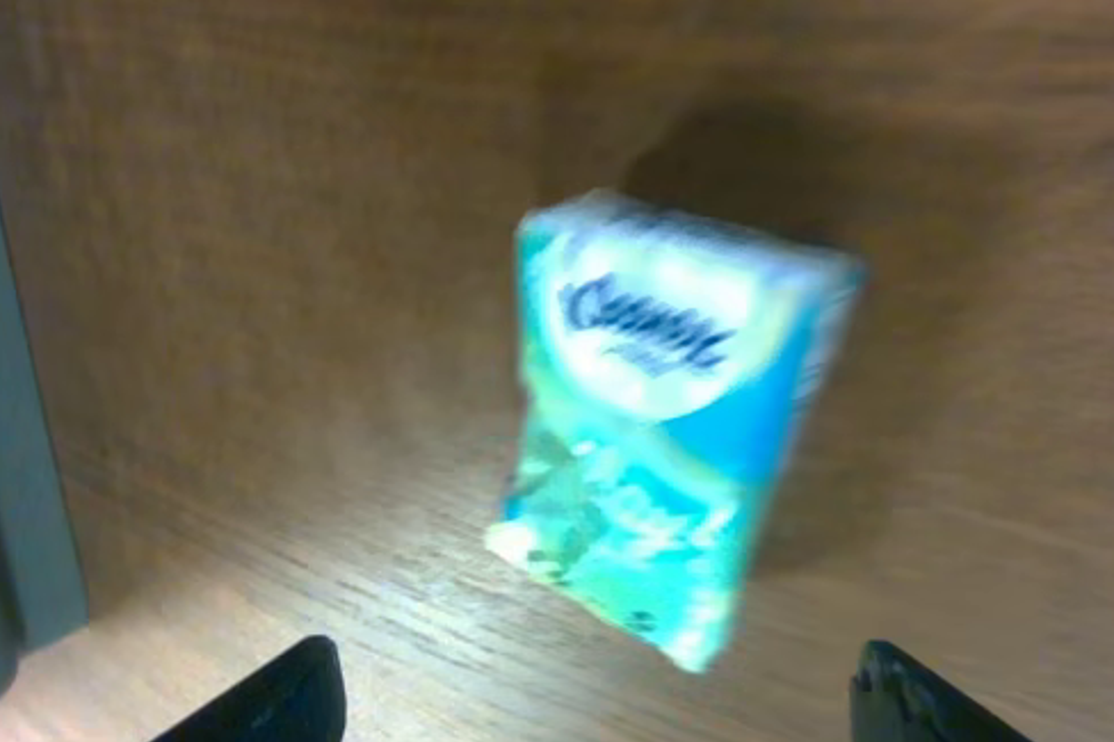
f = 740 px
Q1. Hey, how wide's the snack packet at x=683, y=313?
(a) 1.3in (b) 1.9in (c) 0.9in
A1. b

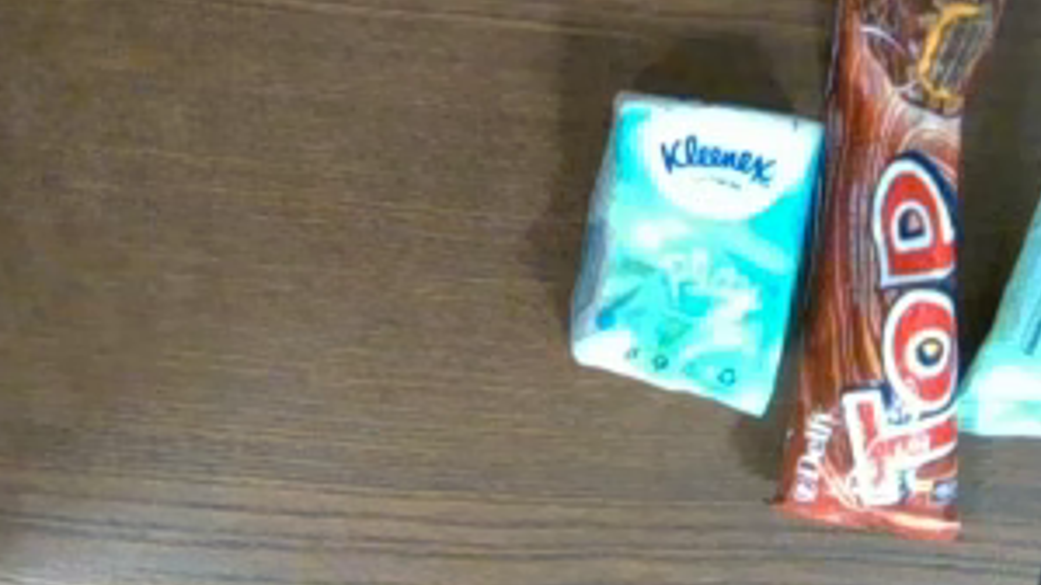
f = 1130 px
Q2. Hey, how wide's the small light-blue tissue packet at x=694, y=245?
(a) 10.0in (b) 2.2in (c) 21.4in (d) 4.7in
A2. b

